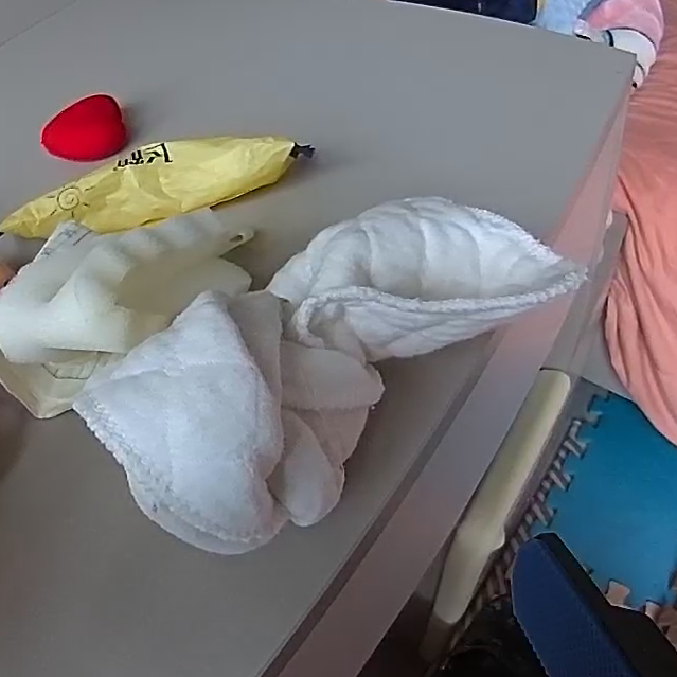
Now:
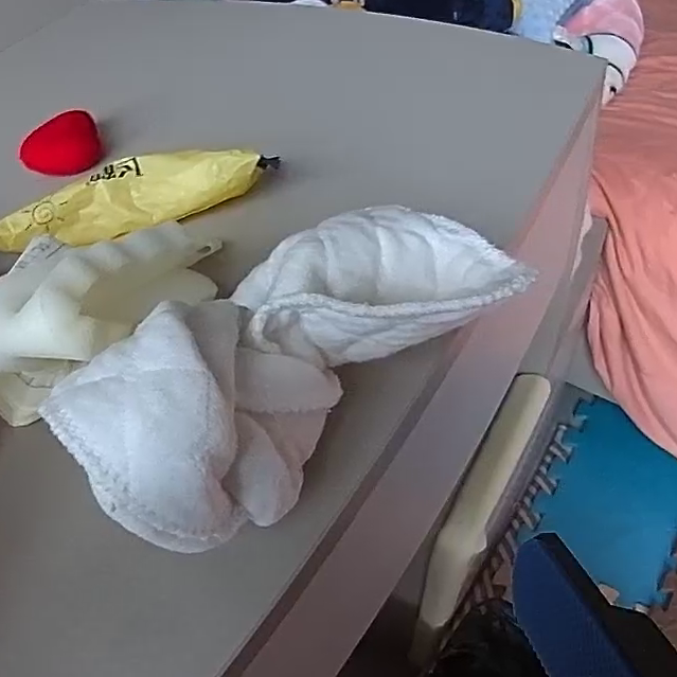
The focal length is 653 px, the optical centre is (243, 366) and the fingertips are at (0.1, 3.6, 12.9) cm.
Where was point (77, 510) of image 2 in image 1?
[110, 508]
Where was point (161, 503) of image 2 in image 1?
[206, 504]
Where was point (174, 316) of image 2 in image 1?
[217, 308]
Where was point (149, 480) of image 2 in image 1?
[195, 480]
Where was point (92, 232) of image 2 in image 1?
[119, 219]
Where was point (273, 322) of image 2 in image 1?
[319, 316]
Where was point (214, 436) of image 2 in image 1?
[263, 434]
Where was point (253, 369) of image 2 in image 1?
[299, 364]
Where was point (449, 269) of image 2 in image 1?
[494, 264]
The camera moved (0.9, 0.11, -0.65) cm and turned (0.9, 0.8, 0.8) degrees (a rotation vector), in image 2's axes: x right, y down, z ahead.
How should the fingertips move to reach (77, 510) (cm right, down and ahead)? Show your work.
Match in image 1: (110, 508)
Lens distortion: too large to triangulate
Estimated depth ≈ 20.2 cm
Right of the camera ≈ -5.3 cm
Down from the camera ≈ 4.6 cm
Offset = (right, down, depth) − fingertips = (-5.3, 4.6, 20.2) − (0.1, 3.6, 12.9) = (-5.4, 1.0, 7.3) cm
Between the fingers? no
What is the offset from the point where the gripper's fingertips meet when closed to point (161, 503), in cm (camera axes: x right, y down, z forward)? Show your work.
Match in image 1: (206, 504)
Lens distortion: small
With the camera's turn undone = (206, 504) rotated by (-0.9, -0.8, -0.8) degrees = (199, 515)
Parallax in x = 199 − 161 = 38 px
Pixels from centre = 199 − 243 = -44 px
Depth = (focal length × move right − pixels from centre × move ahead) / parallax = (653 × 0.9 − (-44) × (-0.65)) / 38 = (587.7 − 28.6) / 38 = 559.1 / 38 = 14.7 cm
Right of the camera = (x − centre x) × depth / focal length = (161 − 243) × 14.7 / 653 = -1.8 cm
Down from the camera = (y − centre y) × depth / focal length = (503 − 366) × 14.7 / 653 = 3.1 cm
Offset = (right, down, depth) − fingertips = (-1.8, 3.1, 14.7) − (0.1, 3.6, 12.9) = (-1.9, -0.5, 1.8) cm
Between the fingers? no
